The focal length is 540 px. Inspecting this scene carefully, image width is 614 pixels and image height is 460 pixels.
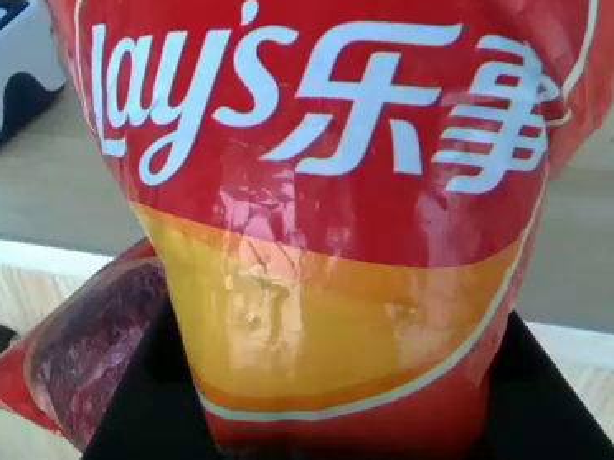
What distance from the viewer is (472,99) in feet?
0.20

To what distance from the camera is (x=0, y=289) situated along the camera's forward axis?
30.7cm

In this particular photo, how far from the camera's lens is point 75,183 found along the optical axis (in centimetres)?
32.4

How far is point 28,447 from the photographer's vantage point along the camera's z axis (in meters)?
0.47

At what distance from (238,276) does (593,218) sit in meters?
0.28

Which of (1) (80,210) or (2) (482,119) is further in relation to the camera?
(1) (80,210)

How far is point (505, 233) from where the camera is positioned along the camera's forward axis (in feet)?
0.22

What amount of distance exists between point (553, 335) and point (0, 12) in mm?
390

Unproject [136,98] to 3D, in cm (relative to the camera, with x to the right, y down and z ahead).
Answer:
(-2.1, -1.6, 6.7)

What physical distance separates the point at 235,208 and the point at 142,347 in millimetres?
37

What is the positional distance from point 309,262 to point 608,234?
27.4 cm

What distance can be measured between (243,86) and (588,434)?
0.06 m

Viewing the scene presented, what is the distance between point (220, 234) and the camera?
63 mm

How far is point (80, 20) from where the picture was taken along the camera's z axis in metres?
0.07

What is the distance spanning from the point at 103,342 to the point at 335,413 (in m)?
0.06

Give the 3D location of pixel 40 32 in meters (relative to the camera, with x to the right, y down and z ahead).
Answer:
(-0.186, -0.138, 0.373)

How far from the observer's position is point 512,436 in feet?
0.24

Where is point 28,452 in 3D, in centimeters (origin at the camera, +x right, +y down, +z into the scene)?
(-25.0, 20.0, 47.4)

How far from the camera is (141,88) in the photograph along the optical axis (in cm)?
6.6

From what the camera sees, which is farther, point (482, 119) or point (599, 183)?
point (599, 183)

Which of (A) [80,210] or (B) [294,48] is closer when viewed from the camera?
(B) [294,48]
